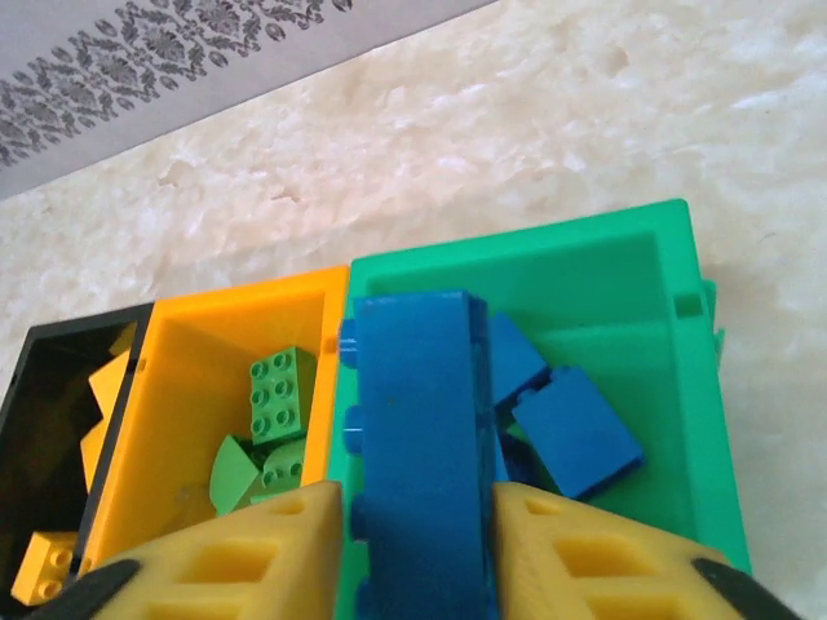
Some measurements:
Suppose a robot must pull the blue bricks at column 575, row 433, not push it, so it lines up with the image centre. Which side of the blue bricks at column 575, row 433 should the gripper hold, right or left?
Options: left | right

left

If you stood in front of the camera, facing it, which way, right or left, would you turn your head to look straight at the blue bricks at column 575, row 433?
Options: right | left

left

